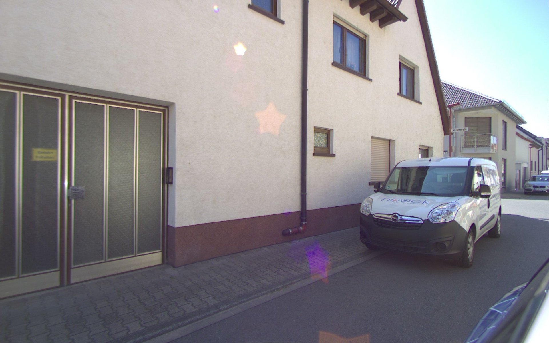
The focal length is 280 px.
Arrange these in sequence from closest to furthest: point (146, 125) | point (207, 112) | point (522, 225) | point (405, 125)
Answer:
point (146, 125)
point (207, 112)
point (522, 225)
point (405, 125)

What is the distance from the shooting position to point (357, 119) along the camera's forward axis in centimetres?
777

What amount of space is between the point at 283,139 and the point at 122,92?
311cm

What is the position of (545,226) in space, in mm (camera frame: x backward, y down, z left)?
(-7830, 1547, -7585)

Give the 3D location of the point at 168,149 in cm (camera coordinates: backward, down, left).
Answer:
(-455, -29, 164)

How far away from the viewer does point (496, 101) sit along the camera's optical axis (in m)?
18.4

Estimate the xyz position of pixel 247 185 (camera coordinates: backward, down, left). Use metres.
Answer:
(-5.32, 0.31, 0.44)

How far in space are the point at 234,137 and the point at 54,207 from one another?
278 centimetres

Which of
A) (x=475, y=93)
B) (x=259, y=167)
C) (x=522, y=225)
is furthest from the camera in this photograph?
(x=475, y=93)

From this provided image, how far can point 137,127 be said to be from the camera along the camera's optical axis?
13.6 feet

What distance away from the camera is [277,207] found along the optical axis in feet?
19.0

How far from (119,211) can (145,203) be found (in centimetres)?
38

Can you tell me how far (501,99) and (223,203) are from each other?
21.2 metres

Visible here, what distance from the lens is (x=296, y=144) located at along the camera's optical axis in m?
6.20

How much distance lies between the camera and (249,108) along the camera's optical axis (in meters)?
5.35

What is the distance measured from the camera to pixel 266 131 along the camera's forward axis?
5628 mm

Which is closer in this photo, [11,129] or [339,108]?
[11,129]

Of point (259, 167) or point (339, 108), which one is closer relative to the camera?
point (259, 167)

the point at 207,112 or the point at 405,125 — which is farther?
the point at 405,125

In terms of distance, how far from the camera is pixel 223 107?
4.96 m

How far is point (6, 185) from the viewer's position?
10.9ft

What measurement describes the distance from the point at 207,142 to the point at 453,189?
4.52 meters

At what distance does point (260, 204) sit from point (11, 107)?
12.6 feet
